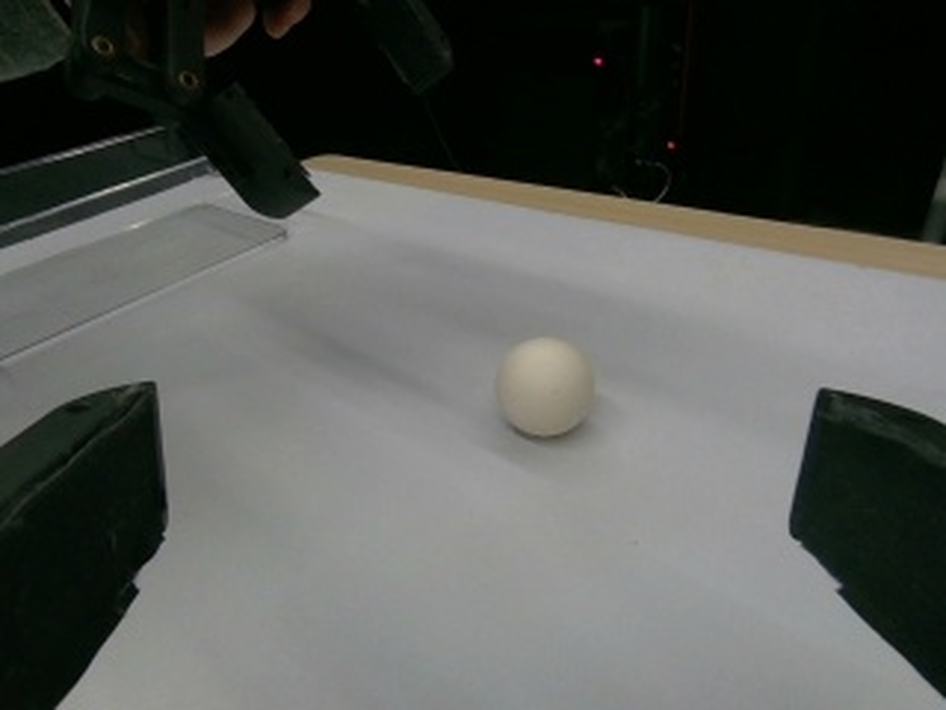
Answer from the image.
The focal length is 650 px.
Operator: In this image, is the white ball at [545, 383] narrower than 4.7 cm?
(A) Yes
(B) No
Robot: (A)
